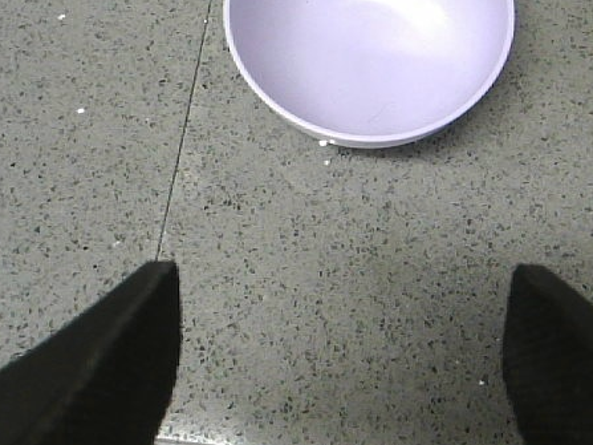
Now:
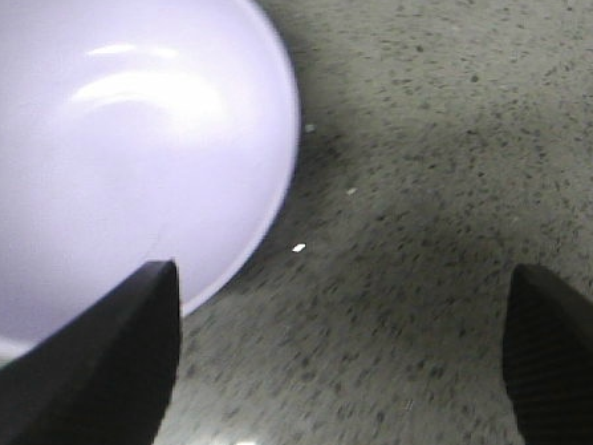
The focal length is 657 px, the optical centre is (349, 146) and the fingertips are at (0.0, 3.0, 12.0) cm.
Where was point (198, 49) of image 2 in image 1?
out of view
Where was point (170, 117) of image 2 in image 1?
[410, 29]
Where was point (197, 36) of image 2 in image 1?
out of view
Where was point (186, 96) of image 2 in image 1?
[426, 18]
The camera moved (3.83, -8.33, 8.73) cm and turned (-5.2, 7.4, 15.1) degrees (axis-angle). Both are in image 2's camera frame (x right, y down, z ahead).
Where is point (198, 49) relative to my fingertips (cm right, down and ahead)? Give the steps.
In image 1: out of view, so can't triangulate
Depth ~ 25.3 cm
Right of the camera = (x - centre x) * depth / focal length = (198 - 349) * 25.3 / 657 = -5.8 cm
Down from the camera = (y - centre y) * depth / focal length = (49 - 146) * 25.3 / 657 = -3.7 cm
From the fingertips = (right, down, depth) - fingertips = (-5.8, -3.7, 25.3) - (0.0, 3.0, 12.0) = (-5.8, -6.7, 13.3) cm
Would closing now pinch that exact spot? no
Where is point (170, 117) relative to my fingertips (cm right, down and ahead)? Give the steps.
In image 1: (410, 29)
Lens distortion: small
With the camera's turn undone = (410, 29) rotated by (5.2, -7.4, -15.1) degrees = (285, -34)
Disparity in y = -34 - 117 = -151 px
Pixels from centre = -34 - 146 = -180 px
Depth = (focal length * move down - pixels from centre * move ahead) / disparity = (657 * (-8.33) - (-180) * 8.73) / (-151) = (-5472.81 - (-1571.4)) / (-151) = -3901.41 / (-151) = 25.8 cm
Right of the camera = (x - centre x) * depth / focal length = (170 - 349) * 25.8 / 657 = -7.0 cm
Down from the camera = (y - centre y) * depth / focal length = (117 - 146) * 25.8 / 657 = -1.1 cm
From the fingertips = (right, down, depth) - fingertips = (-7.0, -1.1, 25.8) - (0.0, 3.0, 12.0) = (-7.0, -4.1, 13.8) cm
Would closing now pinch that exact spot? no
